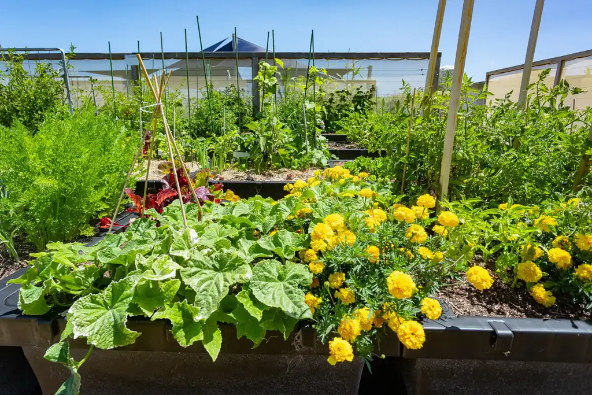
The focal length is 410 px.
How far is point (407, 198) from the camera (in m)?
2.520
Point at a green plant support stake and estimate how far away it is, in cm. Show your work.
Pixel: (206, 77)
Edges: (196, 17), (213, 130)
Apparent size = sqrt((213 - 196)^2 + (130 - 17)^2) = 114 px
Actual size ≈ 130.1 cm
Distance = focal length * actual size / apparent size = 410 * 130.1 / 114 = 467.9 cm
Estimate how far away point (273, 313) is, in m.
1.695
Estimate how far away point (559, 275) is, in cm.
193.2
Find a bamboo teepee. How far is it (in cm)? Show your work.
Pixel: (170, 143)
Edges: (138, 54), (186, 224)
Apparent size = sqrt((186 - 138)^2 + (224 - 54)^2) = 177 px
Actual size ≈ 84.0 cm
Distance = focal length * actual size / apparent size = 410 * 84.0 / 177 = 194.6 cm
